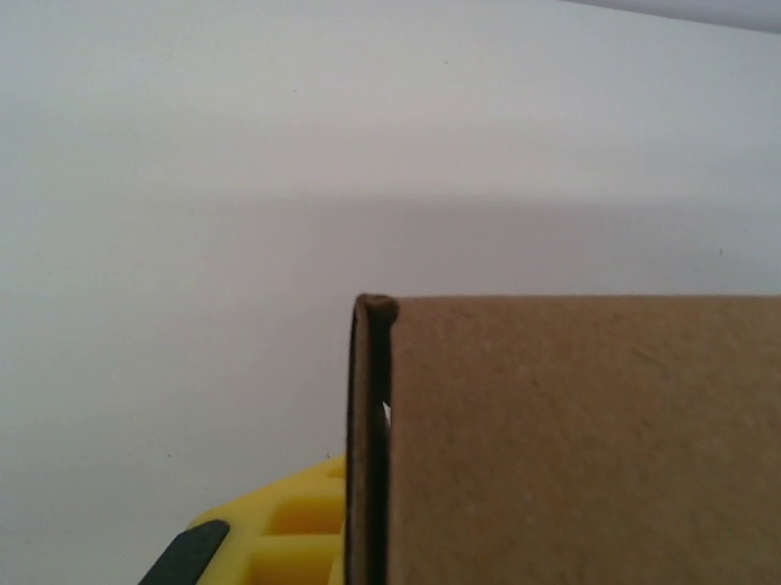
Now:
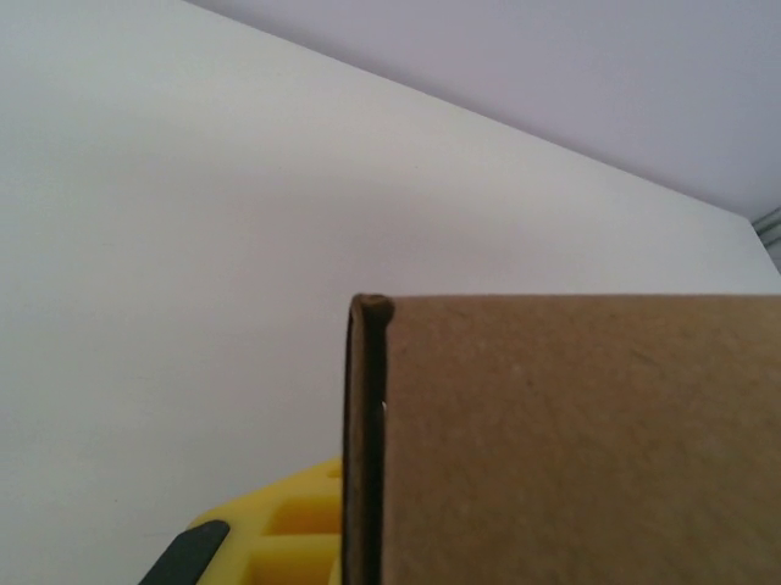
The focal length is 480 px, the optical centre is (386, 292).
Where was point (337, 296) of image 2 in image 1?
[377, 218]
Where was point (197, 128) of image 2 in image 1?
[199, 68]
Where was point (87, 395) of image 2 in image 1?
[126, 356]
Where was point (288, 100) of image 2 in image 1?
[293, 21]
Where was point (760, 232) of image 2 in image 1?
out of view
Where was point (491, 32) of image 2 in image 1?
out of view
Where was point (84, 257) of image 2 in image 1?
[103, 219]
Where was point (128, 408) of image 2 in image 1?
[170, 364]
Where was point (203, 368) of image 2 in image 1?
[241, 313]
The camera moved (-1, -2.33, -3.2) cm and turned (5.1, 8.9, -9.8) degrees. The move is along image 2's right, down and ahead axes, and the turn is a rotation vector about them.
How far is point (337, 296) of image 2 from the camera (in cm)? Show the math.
Same point in image 1: (377, 218)
Lens distortion: small
Without the rotation = (377, 218) rotated by (-5.1, -8.9, 9.8) degrees = (312, 254)
Shift in y = 254 - 296 = -42 px
Pixels from centre = 254 - 292 = -38 px
Depth = (focal length × move down - pixels from centre × move ahead) / shift = (480 × (-2.33) - (-38) × (-3.2)) / (-42) = (-1118.4 - 121.6) / (-42) = -1240 / (-42) = 29.5 cm
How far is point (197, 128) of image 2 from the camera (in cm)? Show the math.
Same point in image 1: (199, 68)
Lens distortion: small
Without the rotation = (199, 68) rotated by (-5.1, -8.9, 9.8) degrees = (157, 69)
Shift in y = 69 - 128 = -59 px
Pixels from centre = 69 - 292 = -223 px
Depth = (focal length × move down - pixels from centre × move ahead) / shift = (480 × (-2.33) - (-223) × (-3.2)) / (-59) = (-1118.4 - 713.6) / (-59) = -1832 / (-59) = 31.1 cm
